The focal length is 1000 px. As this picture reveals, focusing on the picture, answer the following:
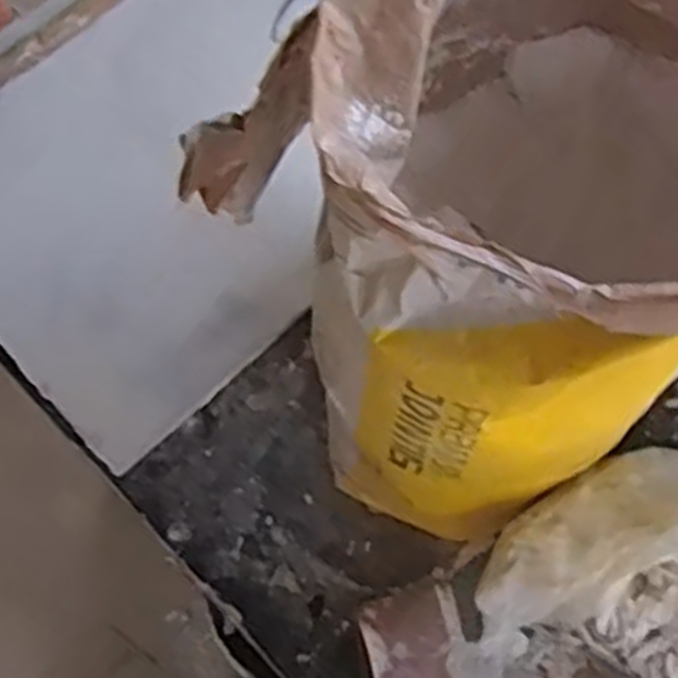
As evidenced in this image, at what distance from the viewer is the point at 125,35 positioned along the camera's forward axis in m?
0.931

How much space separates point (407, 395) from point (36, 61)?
0.525 meters

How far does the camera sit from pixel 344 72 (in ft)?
1.843

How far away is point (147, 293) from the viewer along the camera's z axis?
2.713ft

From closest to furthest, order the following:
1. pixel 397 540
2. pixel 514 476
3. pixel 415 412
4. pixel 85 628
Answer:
1. pixel 415 412
2. pixel 514 476
3. pixel 397 540
4. pixel 85 628

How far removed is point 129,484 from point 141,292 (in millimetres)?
160

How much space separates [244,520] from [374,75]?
1.171 feet

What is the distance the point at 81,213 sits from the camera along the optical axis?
2.802 feet

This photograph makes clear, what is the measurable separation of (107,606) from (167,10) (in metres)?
0.952

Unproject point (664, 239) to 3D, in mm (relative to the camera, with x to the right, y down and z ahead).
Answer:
(223, -68, 676)

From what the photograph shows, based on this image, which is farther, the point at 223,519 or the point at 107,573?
the point at 107,573

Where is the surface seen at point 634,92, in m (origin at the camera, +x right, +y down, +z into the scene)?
(0.206, -0.172, 0.687)

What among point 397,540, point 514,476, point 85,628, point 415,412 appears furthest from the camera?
point 85,628

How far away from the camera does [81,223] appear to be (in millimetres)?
851

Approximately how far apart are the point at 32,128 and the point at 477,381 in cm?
51.5

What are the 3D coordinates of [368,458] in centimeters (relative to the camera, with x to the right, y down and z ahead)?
(2.1, 8.4, 69.8)

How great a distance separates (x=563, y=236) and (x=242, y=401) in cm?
28.5

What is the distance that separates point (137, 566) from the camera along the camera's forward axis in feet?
5.093

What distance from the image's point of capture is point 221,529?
2.498 ft

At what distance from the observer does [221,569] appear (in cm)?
75.2

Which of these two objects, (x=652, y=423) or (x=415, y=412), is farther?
(x=652, y=423)

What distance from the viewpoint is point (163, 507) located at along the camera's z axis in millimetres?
763

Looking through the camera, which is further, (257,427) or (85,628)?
(85,628)
